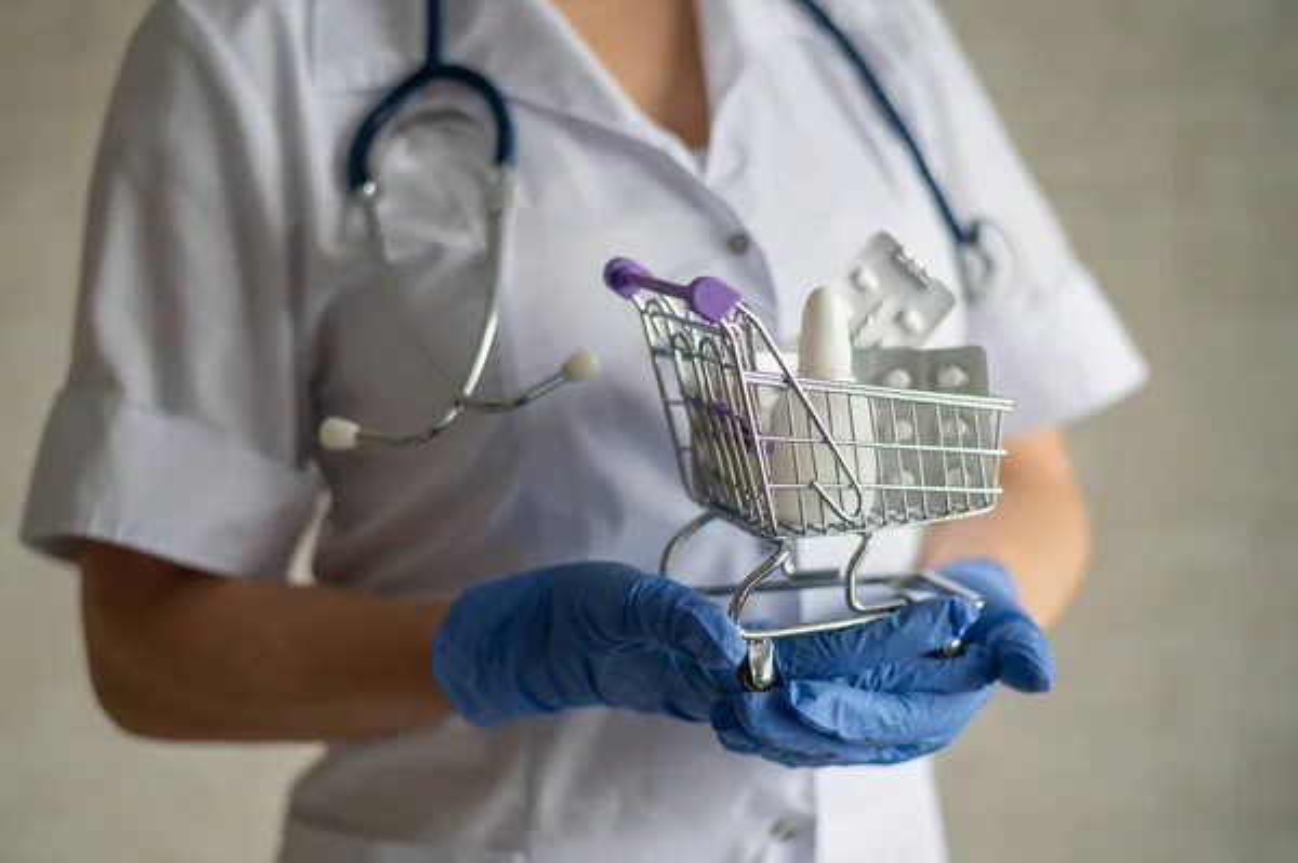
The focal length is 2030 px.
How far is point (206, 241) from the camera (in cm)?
73.1
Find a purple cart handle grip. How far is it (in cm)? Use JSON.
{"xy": [693, 293], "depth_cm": 59.5}
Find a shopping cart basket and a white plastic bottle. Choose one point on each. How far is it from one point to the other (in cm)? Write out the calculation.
Shopping cart basket: at (825, 455), depth ~ 62.8 cm
White plastic bottle: at (836, 418), depth ~ 62.7 cm
Gap in the image plane ~ 1.2 cm
Depth gap = 62.8 - 62.7 = 0.1 cm
Total distance = sqrt(gap in the image plane**2 + depth gap**2) = sqrt(1.2**2 + 0.1**2) = 1.2 cm
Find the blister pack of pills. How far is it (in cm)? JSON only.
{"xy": [931, 427], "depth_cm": 63.8}
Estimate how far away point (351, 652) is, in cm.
73.8
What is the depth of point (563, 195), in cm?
74.1
